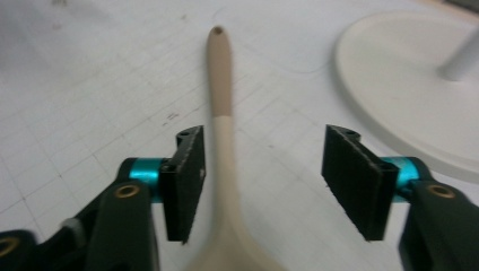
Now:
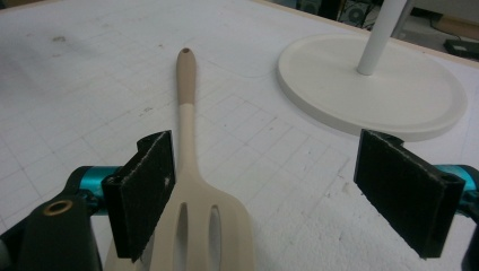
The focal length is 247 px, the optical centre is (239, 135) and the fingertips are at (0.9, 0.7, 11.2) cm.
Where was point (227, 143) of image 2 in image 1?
[275, 176]
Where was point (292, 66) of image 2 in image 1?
[355, 59]
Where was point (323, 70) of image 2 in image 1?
[396, 69]
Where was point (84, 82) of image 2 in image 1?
[92, 70]
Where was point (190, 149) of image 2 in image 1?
[229, 184]
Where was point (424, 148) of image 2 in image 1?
out of view
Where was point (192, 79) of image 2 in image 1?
[228, 75]
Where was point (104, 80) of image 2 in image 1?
[117, 68]
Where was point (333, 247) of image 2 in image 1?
out of view
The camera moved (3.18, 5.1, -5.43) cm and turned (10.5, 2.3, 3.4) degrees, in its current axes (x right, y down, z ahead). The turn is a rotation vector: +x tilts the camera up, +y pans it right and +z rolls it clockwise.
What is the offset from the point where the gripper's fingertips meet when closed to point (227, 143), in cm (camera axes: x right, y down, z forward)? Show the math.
In image 1: (275, 176)
Lens distortion: small
With the camera's turn undone = (275, 176) rotated by (-10.5, -2.3, -3.4) degrees = (270, 222)
Shift in y = 222 - 143 = 79 px
Pixels from centre = 222 - 135 = 87 px
Depth = (focal length * move down - pixels from centre * move ahead) / shift = (247 * 5.1 - 87 * (-5.43)) / 79 = (1259.7 - (-472.41)) / 79 = 1732.11 / 79 = 21.9 cm
Right of the camera = (x - centre x) * depth / focal length = (227 - 239) * 21.9 / 247 = -1.1 cm
Down from the camera = (y - centre y) * depth / focal length = (143 - 135) * 21.9 / 247 = 0.7 cm
Offset = (right, down, depth) - fingertips = (-1.1, 0.7, 21.9) - (0.9, 0.7, 11.2) = (-2.0, 0.0, 10.7) cm
If I closed now, would that point be between the fingertips? no
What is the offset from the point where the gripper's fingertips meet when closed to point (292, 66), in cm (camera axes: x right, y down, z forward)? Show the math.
In image 1: (355, 59)
Lens distortion: small
With the camera's turn undone = (355, 59) rotated by (-10.5, -2.3, -3.4) degrees = (336, 101)
Shift in x = 336 - 292 = 44 px
Pixels from centre = 336 - 239 = 97 px
Depth = (focal length * move right - pixels from centre * move ahead) / shift = (247 * 3.18 - 97 * (-5.43)) / 44 = (785.46 - (-526.71)) / 44 = 1312.17 / 44 = 29.8 cm
Right of the camera = (x - centre x) * depth / focal length = (292 - 239) * 29.8 / 247 = 6.4 cm
Down from the camera = (y - centre y) * depth / focal length = (66 - 135) * 29.8 / 247 = -8.3 cm
Offset = (right, down, depth) - fingertips = (6.4, -8.3, 29.8) - (0.9, 0.7, 11.2) = (5.5, -9.0, 18.6) cm
If I closed now, would that point be between the fingertips? no
